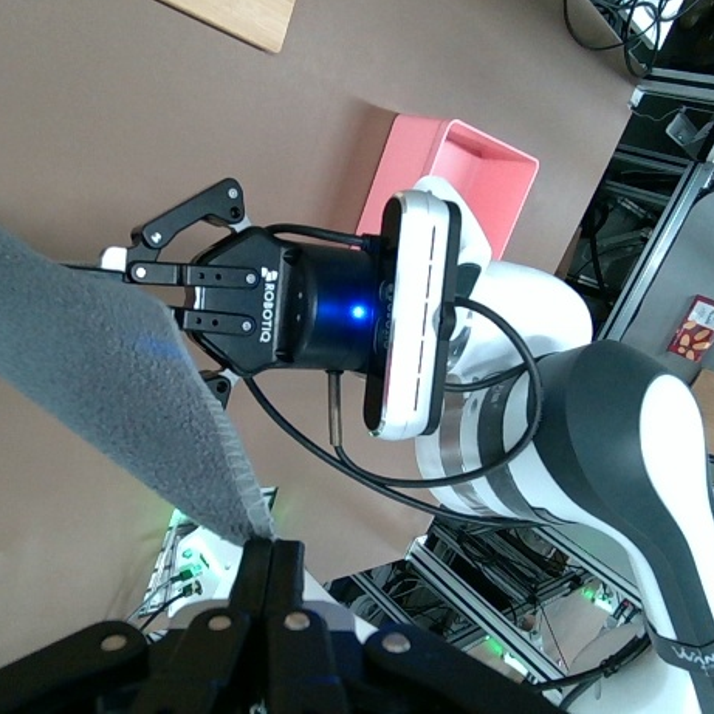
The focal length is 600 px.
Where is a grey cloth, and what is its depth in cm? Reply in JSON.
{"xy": [90, 346], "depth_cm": 18.6}
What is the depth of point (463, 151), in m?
0.948
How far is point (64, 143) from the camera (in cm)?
58.7
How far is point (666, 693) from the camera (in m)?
0.383
